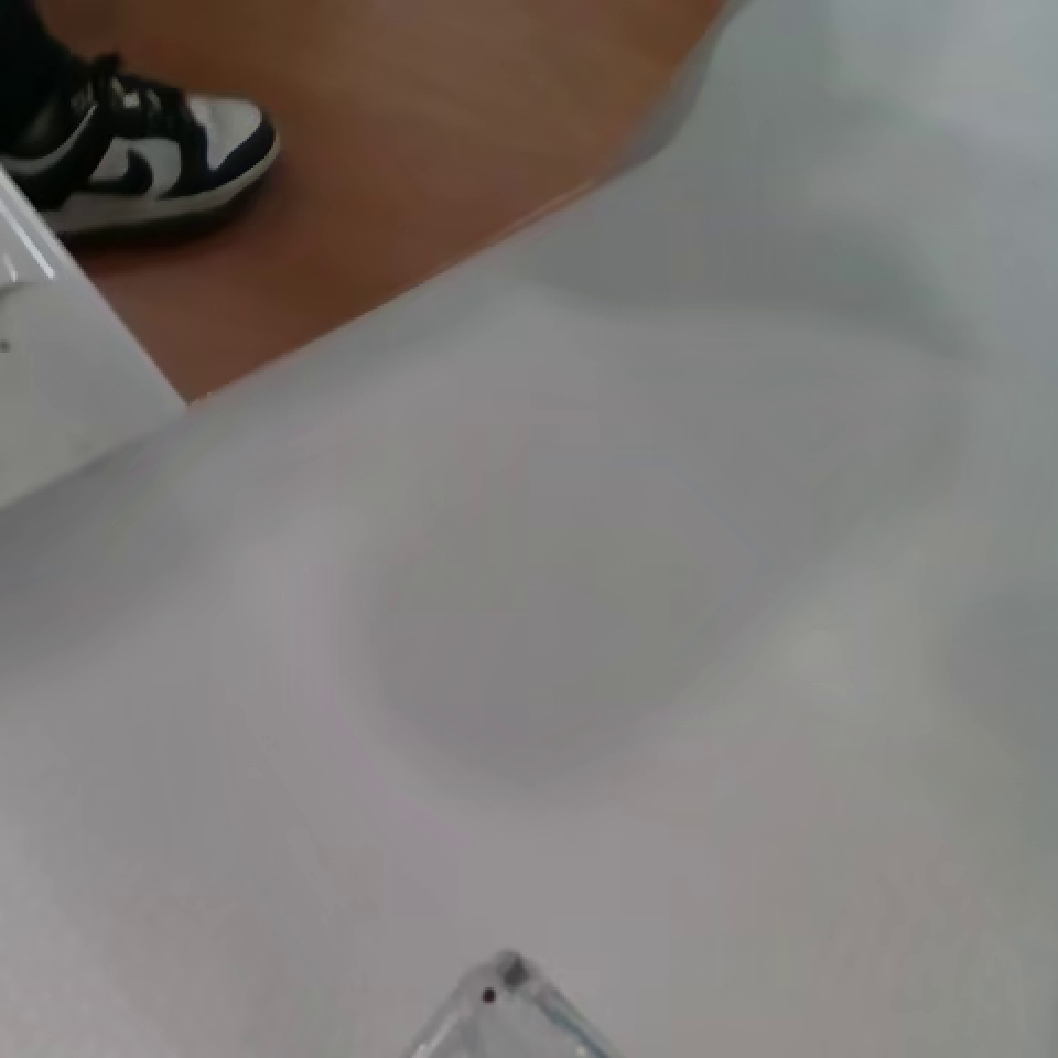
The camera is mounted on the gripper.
Can you estimate how long the shoe at [135, 155] is? Tell me briefly.
Best guess, 187 millimetres.

Does the shoe at [135, 155] measure less than 200 millimetres from side to side? Write 1 for yes and 0 for no.
1

Tell me the distance from the viewpoint to the shoe at [135, 155]. Tell me briefly.
Close to 1072 millimetres.

